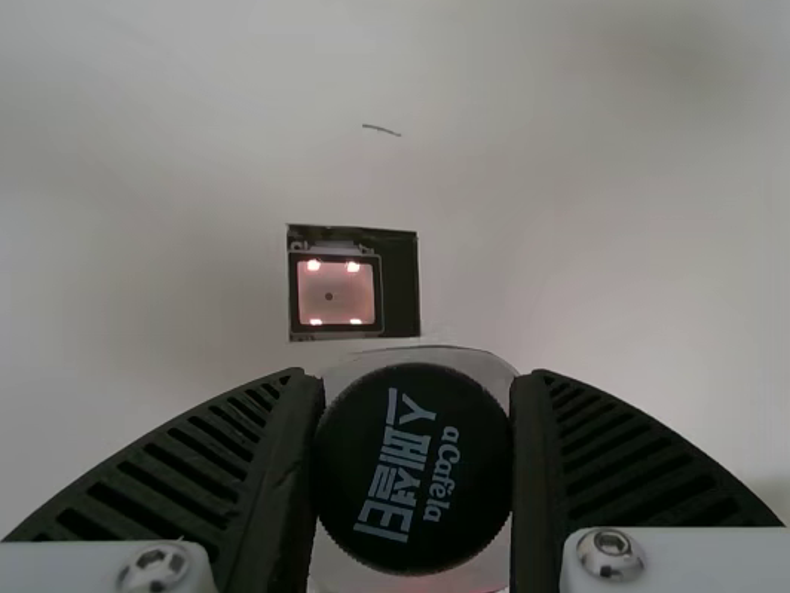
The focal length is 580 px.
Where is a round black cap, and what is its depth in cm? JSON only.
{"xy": [413, 440], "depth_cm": 10.7}
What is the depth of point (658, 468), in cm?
9.0
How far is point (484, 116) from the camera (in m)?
0.34
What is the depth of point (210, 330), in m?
0.28
